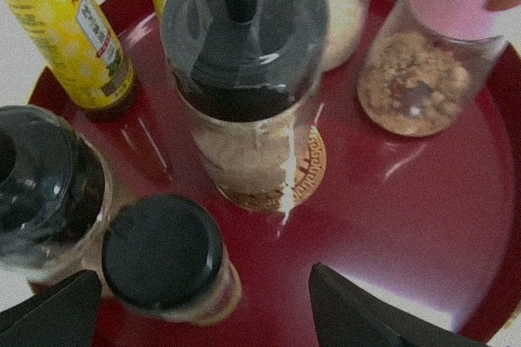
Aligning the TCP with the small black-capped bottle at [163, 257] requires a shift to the left.
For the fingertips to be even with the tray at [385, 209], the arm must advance 0.076 m.
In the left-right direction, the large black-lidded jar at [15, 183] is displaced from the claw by 0.061 m to the left.
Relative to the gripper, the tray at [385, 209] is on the right.
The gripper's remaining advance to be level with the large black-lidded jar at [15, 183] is 0.017 m.
